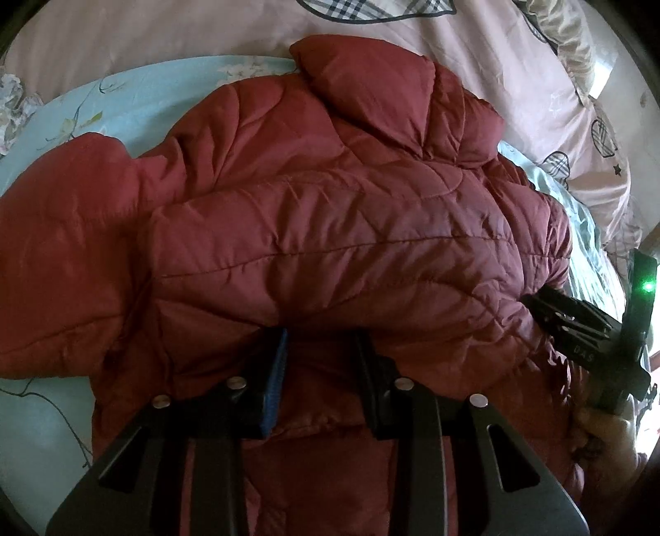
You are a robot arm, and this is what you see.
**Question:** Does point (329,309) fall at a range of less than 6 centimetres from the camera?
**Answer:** nope

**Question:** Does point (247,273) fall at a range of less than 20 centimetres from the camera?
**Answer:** yep

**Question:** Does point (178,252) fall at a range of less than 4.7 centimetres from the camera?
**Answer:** nope

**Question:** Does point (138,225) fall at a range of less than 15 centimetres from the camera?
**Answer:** yep

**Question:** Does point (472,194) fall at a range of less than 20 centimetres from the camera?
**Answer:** yep

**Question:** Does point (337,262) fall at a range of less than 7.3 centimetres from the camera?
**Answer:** nope

